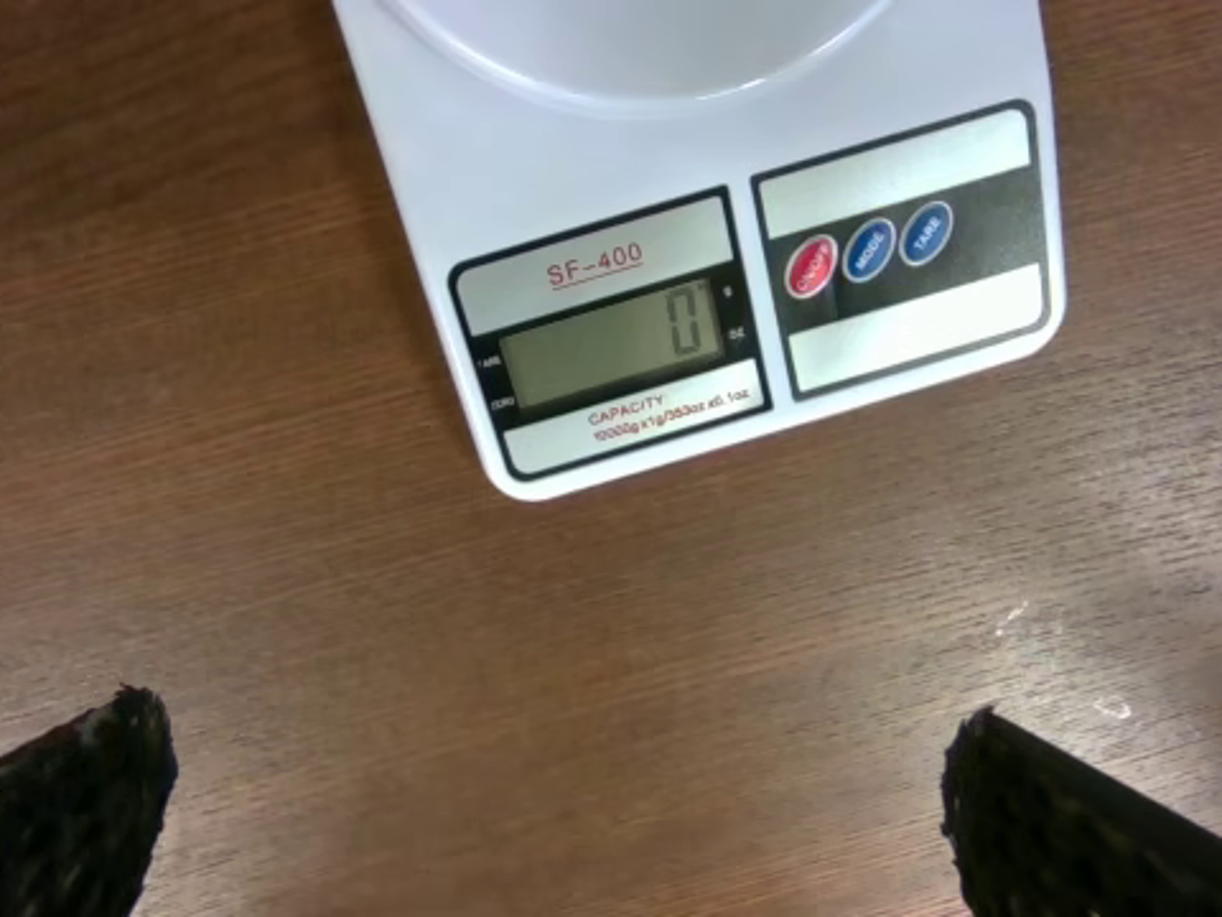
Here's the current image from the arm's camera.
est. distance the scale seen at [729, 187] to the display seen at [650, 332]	3.8 cm.
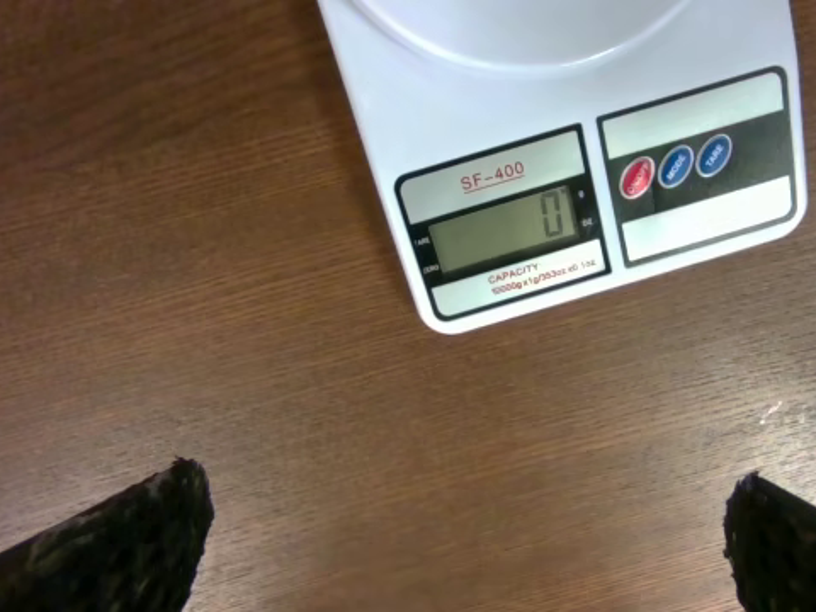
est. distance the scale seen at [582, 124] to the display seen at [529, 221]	3.8 cm.
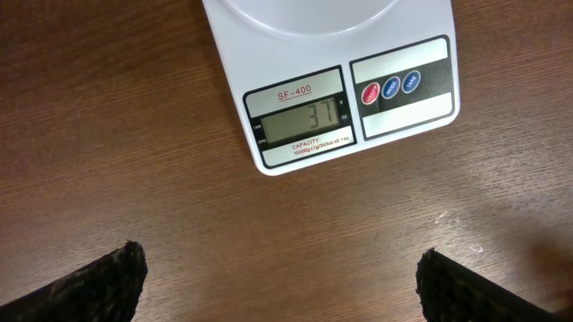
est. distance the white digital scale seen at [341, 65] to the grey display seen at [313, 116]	3.8 cm.
